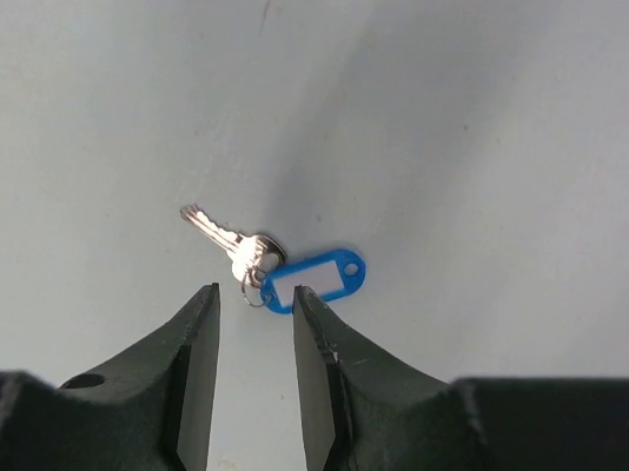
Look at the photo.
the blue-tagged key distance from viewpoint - 21.0cm
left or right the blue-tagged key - right
